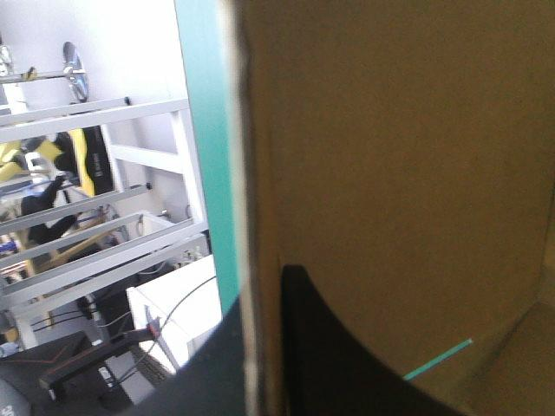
Estimate the distance that separates the surface at 111,276 and the surface at 398,64. (in metres) Roughly is fine.
=> Roughly 2.0 metres in a straight line.
Which is nearer to the camera, would you say: the surface at 76,295 or the surface at 398,64?
=> The surface at 398,64 is in front.
What's the distance to the surface at 169,334 from the camera position? (in metres) Roughly is fine.
=> 1.4 metres, roughly.
Tell me how far into the scene the surface at 98,27 sits, measured from the camera. (in metres) Roughly is fine.
=> The depth is 2.5 metres.
I want to know how far the surface at 141,367 is from the camera. (in metres) Roughly is fine.
=> About 1.6 metres from the camera.
The surface at 329,148 and the surface at 111,276: which is further from the camera?
=> The surface at 111,276 is the more distant one.
How far is the surface at 76,295 from the surface at 98,27? (in metres) Roughly is fine.
=> ~1.6 metres
